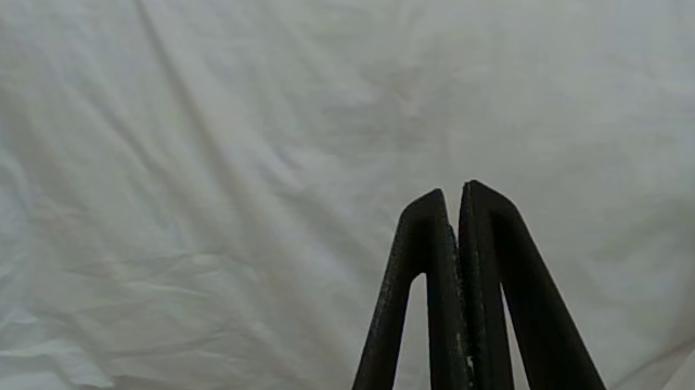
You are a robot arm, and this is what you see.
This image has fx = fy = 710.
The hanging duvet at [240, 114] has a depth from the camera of 19.1 inches.
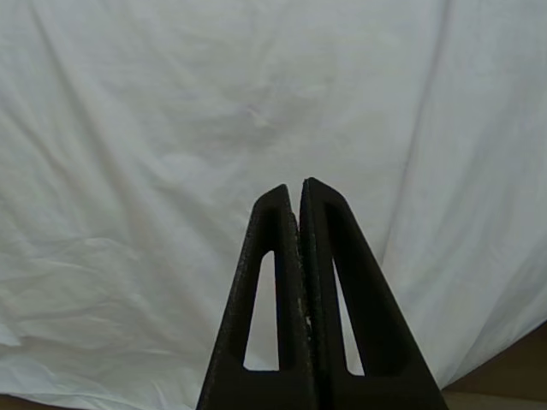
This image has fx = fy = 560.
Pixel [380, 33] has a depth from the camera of 18.2 inches.
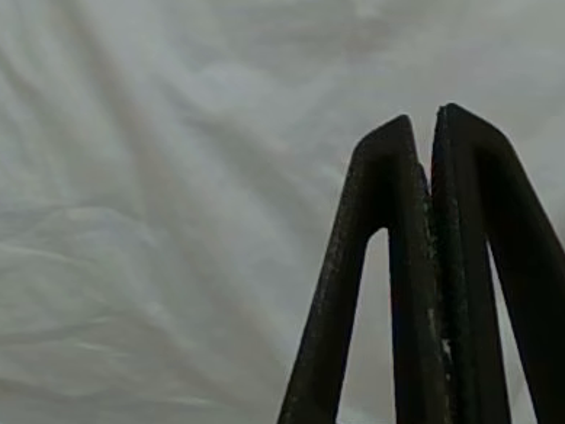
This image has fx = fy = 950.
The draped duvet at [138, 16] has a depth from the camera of 18.9 inches.
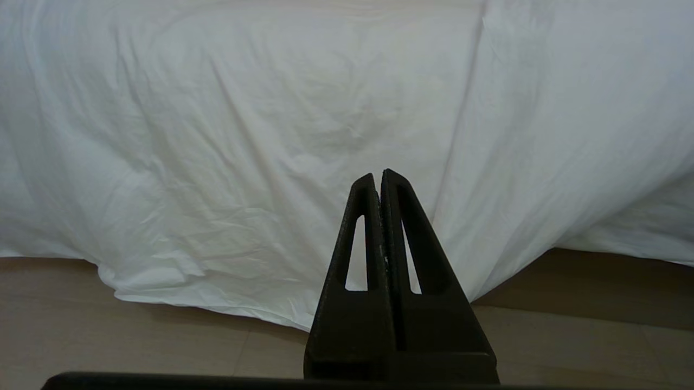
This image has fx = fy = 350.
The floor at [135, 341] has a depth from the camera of 29.3 inches.
